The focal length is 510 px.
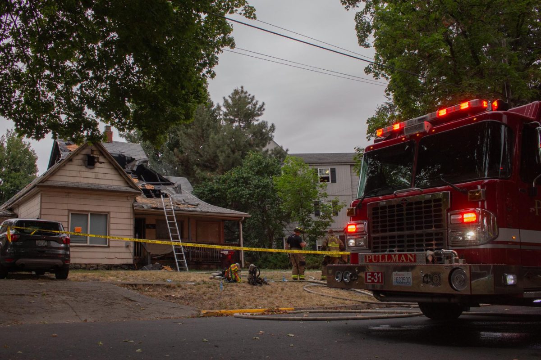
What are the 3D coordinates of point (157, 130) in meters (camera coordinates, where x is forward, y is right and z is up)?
(11.08, -2.45, 1.08)

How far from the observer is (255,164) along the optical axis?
37.3 meters

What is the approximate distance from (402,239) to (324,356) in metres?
2.10

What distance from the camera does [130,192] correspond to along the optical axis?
72.2 feet

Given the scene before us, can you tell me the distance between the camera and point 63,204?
20.4 metres

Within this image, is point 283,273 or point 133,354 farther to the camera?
point 283,273

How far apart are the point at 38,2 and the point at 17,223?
20.3 ft

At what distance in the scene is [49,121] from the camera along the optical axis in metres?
10.9

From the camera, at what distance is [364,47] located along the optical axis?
74.2 ft

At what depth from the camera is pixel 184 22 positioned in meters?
9.02

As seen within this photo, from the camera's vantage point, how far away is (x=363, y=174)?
25.9ft

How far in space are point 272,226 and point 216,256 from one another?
407 inches

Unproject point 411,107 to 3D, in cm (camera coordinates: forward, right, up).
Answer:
(1612, 445, 229)

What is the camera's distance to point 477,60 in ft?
50.9

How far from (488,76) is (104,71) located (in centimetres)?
1076

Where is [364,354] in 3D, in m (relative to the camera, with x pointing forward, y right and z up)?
(5.50, 1.01, -1.88)

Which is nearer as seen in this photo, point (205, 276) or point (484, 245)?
point (484, 245)

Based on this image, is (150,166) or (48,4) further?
(150,166)

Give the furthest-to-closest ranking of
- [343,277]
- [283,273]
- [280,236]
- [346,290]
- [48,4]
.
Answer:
1. [280,236]
2. [283,273]
3. [346,290]
4. [48,4]
5. [343,277]

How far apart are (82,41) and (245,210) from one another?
27.4 m

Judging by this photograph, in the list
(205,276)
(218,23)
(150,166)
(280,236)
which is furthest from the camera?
(150,166)

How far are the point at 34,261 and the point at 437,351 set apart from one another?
1087cm

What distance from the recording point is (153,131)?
11047mm
